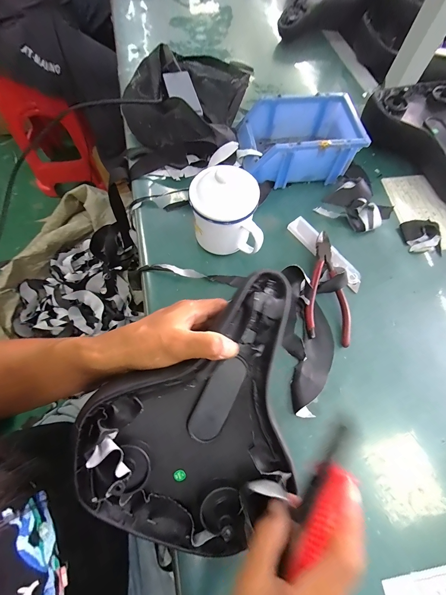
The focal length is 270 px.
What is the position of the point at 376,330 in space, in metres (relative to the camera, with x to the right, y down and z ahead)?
(0.199, 0.043, 0.347)

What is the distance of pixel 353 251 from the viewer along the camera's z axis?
402 mm

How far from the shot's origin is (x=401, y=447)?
0.299 meters

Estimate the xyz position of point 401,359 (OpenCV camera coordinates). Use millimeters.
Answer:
(221, 77, 332)

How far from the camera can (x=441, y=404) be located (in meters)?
0.315

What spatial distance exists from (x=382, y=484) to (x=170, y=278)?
0.342 metres

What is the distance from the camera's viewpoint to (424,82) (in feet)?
1.665

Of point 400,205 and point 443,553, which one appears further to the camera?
point 400,205

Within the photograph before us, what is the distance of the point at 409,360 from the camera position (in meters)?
0.331

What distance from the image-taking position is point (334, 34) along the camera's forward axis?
0.673 metres

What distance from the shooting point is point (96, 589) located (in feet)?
0.993

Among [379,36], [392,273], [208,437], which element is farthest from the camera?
[379,36]

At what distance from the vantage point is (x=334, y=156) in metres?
0.409

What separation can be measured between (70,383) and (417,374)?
0.383 metres

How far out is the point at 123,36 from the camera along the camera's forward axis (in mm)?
684

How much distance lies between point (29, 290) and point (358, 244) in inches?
35.84

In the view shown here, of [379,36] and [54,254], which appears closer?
[379,36]

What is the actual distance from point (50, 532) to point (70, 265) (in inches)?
29.12

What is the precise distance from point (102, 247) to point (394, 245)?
71.6 cm

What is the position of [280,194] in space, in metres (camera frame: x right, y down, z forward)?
(0.095, -0.170, 0.443)

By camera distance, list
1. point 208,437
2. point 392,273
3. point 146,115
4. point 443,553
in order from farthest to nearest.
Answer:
point 146,115
point 392,273
point 443,553
point 208,437

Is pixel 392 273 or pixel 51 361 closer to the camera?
pixel 51 361

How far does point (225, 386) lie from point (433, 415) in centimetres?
26.2
